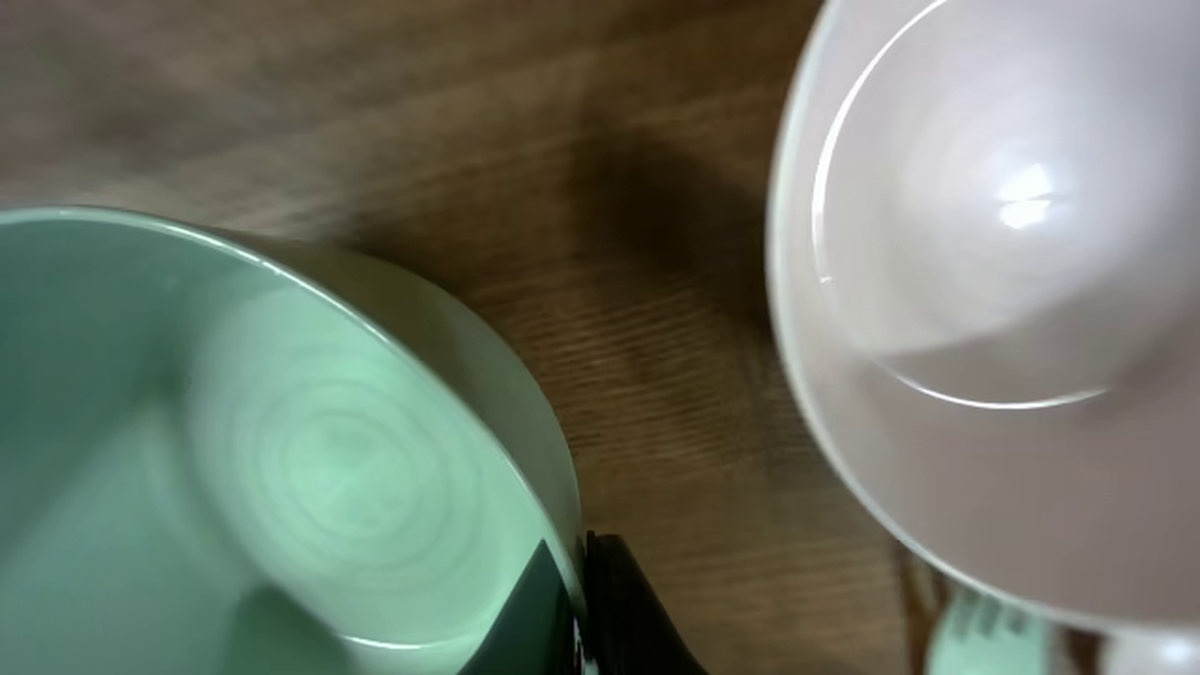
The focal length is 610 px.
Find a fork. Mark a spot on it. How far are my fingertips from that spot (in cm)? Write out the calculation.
Where the fingertips would meet: pixel (593, 558), depth: about 9.5 cm
Fork: pixel (994, 640), depth: about 13.5 cm
Ahead = object depth - fingertip depth = 13.5 - 9.5 = 4.0 cm
Right of the fingertips: about 9.0 cm
Down from the fingertips: about 3.4 cm
Total distance = sqrt(ahead^2 + right^2 + down^2) = sqrt(4.0^2 + 9.0^2 + 3.4^2) = 10.4 cm
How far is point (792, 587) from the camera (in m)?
0.143
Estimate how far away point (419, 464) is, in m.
0.126
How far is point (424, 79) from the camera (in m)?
0.120
